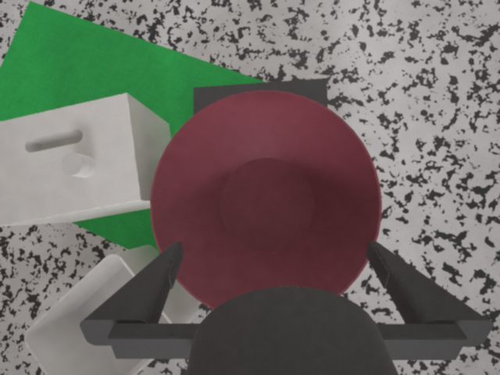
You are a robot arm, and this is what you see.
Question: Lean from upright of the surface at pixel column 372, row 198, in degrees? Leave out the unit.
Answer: 12

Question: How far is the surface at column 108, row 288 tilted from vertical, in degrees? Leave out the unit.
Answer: 90

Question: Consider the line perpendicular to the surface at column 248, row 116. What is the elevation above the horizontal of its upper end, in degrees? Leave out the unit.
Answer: 23

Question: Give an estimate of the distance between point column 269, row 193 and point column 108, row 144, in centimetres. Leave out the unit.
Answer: 14.6

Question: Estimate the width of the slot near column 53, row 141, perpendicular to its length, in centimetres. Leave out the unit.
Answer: 1.1

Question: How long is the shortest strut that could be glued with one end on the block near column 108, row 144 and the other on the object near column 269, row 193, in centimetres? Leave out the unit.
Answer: 0.6

